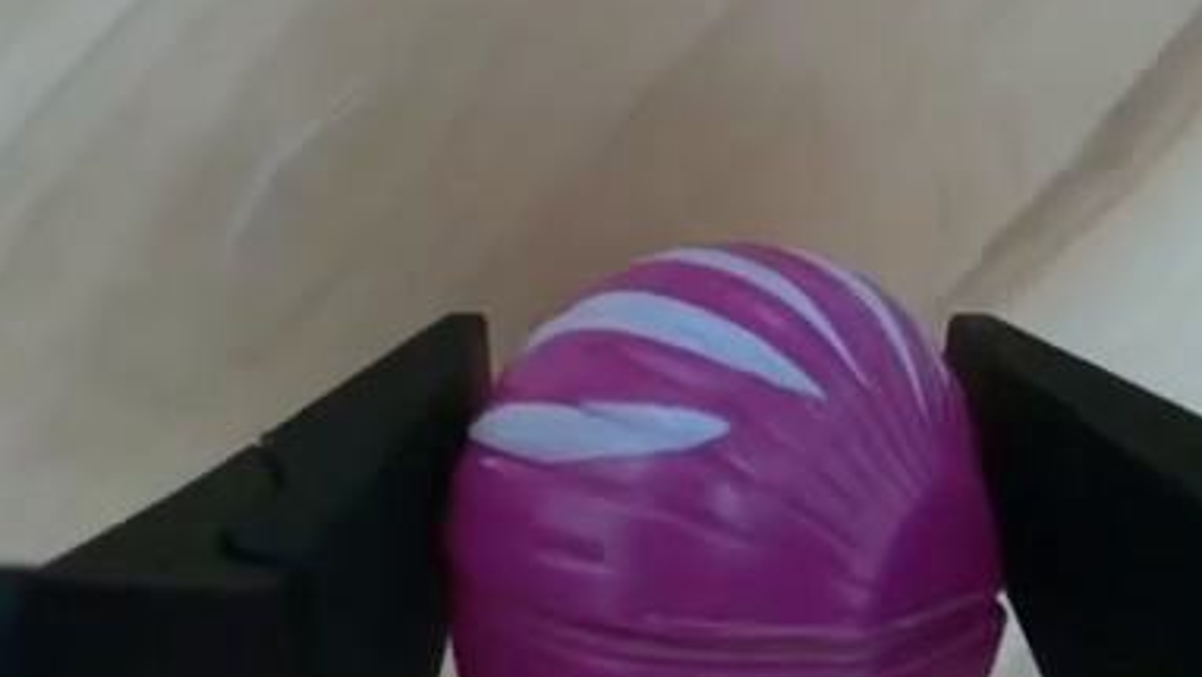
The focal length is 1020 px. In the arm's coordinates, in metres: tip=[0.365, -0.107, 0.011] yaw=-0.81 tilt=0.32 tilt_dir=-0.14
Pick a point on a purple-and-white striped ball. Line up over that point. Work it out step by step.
Purple-and-white striped ball: pixel (725, 555)
Where the gripper would land: (731, 369)
Gap right in the picture: about -0.012 m
Gap up in the picture: about -0.004 m
Picture right, in the arm's axes = (cos(yaw), sin(yaw)) = (cos(-0.81), sin(-0.81)) = (0.689, -0.724)
Picture up, in the arm's axes = (-sin(yaw), cos(yaw)) = (0.724, 0.689)
Move = gap right * picture right + gap up * picture up = -0.012 * (0.689, -0.724) + (-0.004) * (0.724, 0.689) = (-0.011, 0.006) m
Goal = tip + move = (0.365, -0.107) + (-0.011, 0.006) = (0.354, -0.101) m
Distance to move = sqrt((-0.011)^2 + 0.006^2) = 0.013 m
Lined up before the move (within 0.02 m)? 0.013 < 0.02, so yes
